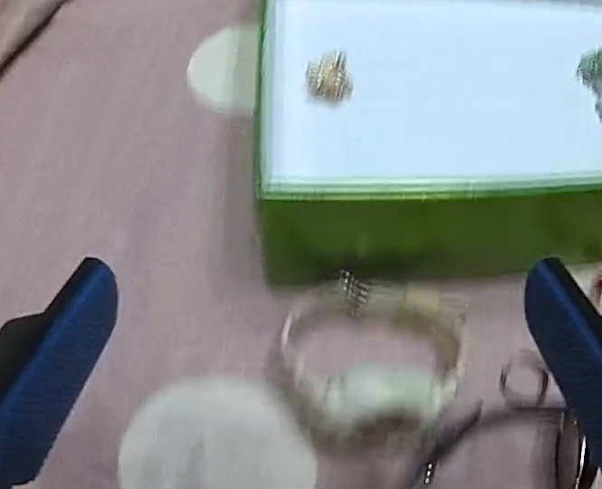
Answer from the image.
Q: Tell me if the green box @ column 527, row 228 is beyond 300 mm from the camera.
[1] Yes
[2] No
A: [2]
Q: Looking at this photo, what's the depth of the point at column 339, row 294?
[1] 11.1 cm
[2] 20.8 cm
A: [2]
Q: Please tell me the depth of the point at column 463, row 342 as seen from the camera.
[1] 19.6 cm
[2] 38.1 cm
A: [1]
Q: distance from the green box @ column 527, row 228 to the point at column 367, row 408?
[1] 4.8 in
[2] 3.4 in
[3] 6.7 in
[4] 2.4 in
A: [2]
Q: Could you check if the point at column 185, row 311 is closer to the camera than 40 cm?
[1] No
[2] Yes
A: [2]
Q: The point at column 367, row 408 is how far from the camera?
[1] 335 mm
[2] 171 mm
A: [2]
